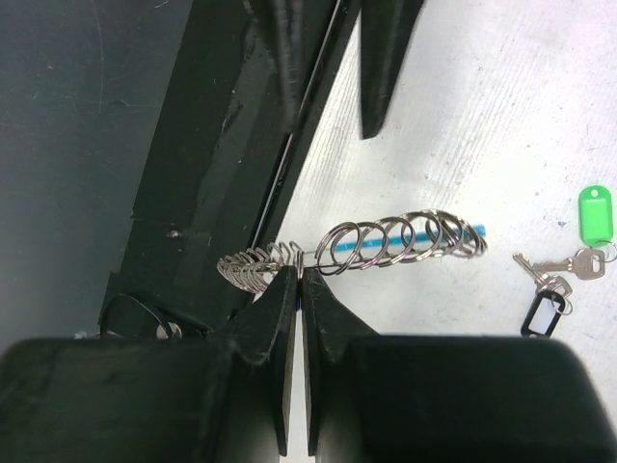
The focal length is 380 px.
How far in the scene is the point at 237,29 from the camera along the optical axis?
35.6cm

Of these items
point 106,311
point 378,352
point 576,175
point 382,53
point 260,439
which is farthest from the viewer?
point 106,311

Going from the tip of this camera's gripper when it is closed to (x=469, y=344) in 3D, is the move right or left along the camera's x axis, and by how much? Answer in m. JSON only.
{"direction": "right", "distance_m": 0.017}

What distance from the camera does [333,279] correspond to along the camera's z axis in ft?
1.17

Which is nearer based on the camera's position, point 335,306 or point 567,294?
point 335,306

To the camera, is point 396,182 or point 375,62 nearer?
point 375,62

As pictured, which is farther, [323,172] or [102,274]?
[102,274]

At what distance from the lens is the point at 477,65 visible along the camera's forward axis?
0.31 metres

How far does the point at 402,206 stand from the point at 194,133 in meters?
0.21

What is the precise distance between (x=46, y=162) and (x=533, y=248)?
0.50m

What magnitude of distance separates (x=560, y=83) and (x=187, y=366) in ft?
1.19

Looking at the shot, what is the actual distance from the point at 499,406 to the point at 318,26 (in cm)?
37.3

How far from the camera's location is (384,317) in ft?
1.14

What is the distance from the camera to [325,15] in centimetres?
34.3

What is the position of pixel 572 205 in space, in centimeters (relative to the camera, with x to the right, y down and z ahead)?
(21.5, -2.0, 30.4)

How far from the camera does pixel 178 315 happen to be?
0.40 meters

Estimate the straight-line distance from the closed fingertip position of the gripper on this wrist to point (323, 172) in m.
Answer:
0.21

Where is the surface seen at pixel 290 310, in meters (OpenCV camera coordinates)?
(-0.004, 0.023, 0.107)

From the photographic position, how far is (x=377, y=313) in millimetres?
348

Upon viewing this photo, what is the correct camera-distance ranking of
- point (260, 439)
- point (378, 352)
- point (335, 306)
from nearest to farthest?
1. point (378, 352)
2. point (260, 439)
3. point (335, 306)

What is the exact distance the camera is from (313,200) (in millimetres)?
355

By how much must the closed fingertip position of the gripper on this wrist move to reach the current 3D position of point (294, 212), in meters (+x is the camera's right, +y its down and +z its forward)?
(-0.008, -0.035, 0.211)

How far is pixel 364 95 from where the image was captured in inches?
5.41

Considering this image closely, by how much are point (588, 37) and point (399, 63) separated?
0.876 feet

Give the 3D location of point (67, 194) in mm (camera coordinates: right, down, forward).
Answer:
(-266, -40, 418)

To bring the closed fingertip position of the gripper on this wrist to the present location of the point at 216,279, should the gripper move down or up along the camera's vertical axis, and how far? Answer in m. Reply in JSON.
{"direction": "down", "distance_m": 0.031}

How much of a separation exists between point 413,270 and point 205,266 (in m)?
0.20
